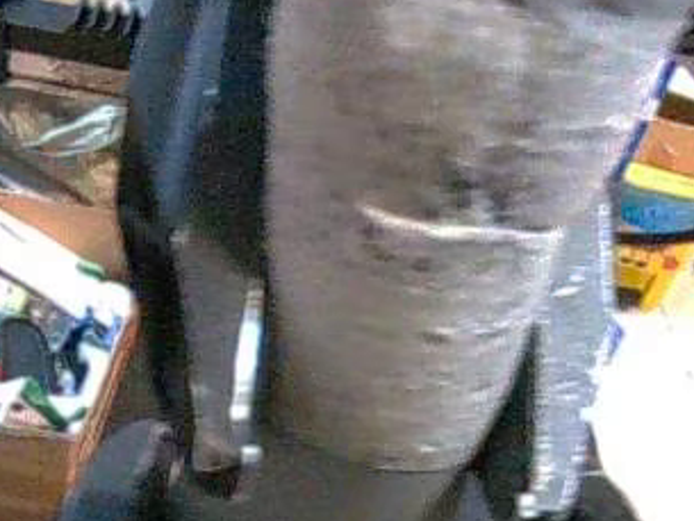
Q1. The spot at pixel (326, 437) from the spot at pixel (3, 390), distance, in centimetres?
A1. about 89 centimetres

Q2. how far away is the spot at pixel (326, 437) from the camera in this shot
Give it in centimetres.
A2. about 8 centimetres

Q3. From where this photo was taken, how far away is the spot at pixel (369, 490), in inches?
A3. about 3 inches

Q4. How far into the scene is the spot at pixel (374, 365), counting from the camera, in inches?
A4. about 3 inches

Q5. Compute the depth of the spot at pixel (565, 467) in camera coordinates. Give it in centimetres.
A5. about 8 centimetres

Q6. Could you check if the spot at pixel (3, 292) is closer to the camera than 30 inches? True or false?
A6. false

